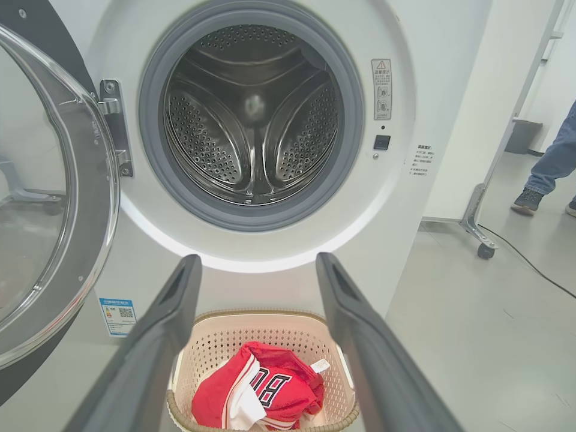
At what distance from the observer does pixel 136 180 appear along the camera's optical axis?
1.369 feet

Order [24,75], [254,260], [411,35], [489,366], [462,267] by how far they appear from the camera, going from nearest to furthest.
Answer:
[24,75] < [411,35] < [254,260] < [489,366] < [462,267]

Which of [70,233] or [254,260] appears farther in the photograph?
[254,260]

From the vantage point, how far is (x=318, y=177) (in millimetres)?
448

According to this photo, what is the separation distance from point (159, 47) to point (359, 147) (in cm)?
29.7

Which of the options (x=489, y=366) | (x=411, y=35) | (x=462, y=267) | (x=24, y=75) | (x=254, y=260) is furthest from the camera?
(x=462, y=267)

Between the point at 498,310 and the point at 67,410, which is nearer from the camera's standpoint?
the point at 67,410

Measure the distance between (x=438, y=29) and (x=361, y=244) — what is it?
30.7 cm

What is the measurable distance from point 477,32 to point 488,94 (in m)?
0.766

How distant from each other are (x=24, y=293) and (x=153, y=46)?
32.4 cm

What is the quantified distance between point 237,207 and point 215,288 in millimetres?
162

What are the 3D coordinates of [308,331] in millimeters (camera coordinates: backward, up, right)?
(-496, -198, 36)

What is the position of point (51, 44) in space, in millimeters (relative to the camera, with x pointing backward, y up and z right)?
(-262, 171, -232)

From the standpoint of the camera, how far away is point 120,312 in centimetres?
51.7

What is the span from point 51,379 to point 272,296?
1.293 feet

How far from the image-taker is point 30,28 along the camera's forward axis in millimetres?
237

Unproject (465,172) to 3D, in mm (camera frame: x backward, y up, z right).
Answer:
(-1130, 157, 644)

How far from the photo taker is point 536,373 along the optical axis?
746 mm

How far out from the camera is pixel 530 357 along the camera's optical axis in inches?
30.98

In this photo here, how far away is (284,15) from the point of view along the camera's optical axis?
365 millimetres

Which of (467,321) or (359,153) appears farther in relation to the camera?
(467,321)

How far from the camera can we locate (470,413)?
598 mm

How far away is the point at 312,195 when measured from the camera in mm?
461
